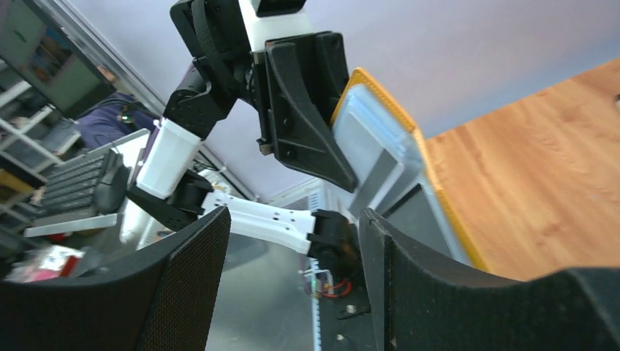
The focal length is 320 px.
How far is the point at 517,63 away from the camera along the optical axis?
0.679 metres

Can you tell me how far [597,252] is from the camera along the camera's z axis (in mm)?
436

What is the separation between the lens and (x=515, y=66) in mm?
684

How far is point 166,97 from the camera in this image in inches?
28.10

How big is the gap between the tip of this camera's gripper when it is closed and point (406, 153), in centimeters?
8.1

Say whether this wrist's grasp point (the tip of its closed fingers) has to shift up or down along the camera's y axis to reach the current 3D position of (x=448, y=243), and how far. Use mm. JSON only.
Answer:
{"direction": "down", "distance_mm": 21}

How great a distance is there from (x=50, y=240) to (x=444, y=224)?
4.442 m

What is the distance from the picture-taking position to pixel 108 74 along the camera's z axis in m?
0.645

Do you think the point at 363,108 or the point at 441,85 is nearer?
the point at 363,108

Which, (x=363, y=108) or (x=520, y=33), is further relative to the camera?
(x=520, y=33)

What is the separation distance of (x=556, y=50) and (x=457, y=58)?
0.687 ft

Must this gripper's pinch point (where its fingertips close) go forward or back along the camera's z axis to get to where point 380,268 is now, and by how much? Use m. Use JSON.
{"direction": "back", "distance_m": 0.043}

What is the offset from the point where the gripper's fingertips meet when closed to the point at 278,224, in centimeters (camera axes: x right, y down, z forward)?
(-4.3, 6.7, 38.6)

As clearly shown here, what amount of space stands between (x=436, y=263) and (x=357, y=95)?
0.477ft

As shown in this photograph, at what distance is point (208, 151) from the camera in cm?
80.5

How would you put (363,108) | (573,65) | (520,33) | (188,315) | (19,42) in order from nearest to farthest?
1. (188,315)
2. (363,108)
3. (19,42)
4. (520,33)
5. (573,65)

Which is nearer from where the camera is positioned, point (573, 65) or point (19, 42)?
point (19, 42)

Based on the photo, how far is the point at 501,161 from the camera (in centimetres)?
61.3

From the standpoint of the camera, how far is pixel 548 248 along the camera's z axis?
0.471 metres

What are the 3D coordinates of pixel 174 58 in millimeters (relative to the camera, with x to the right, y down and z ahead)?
(-279, -242, 658)

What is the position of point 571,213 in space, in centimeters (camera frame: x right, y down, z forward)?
(41.2, 6.2, 48.5)

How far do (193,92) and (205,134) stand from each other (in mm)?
59

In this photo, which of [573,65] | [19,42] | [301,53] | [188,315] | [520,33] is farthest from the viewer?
[573,65]

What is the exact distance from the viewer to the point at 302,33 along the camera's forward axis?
0.256m

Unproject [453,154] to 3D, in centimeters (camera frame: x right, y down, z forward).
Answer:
(32.0, -4.2, 68.4)

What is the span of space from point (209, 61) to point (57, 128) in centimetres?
446.3

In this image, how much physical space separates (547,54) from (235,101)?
698mm
